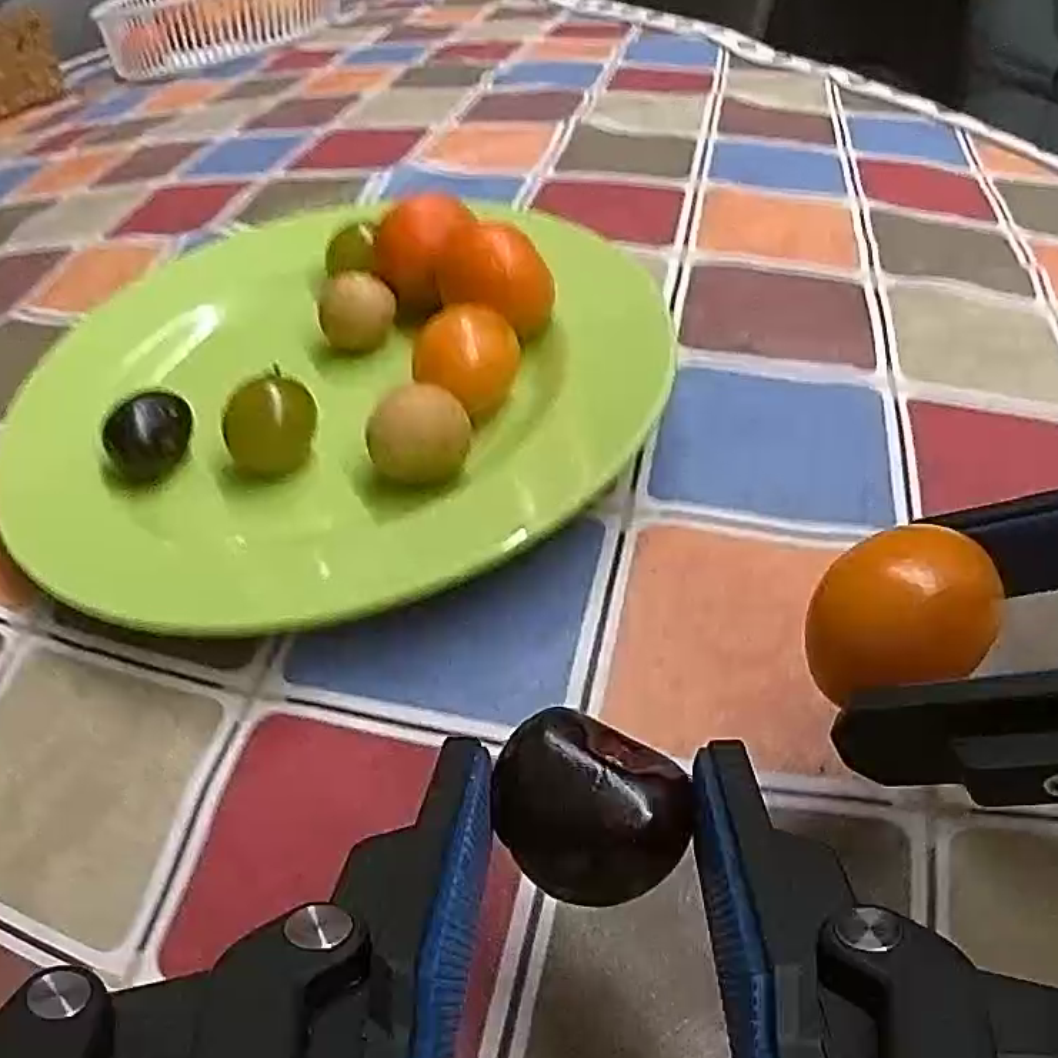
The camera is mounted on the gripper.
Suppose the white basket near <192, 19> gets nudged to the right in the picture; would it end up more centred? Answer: Yes.
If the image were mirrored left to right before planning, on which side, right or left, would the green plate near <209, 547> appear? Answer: Right.
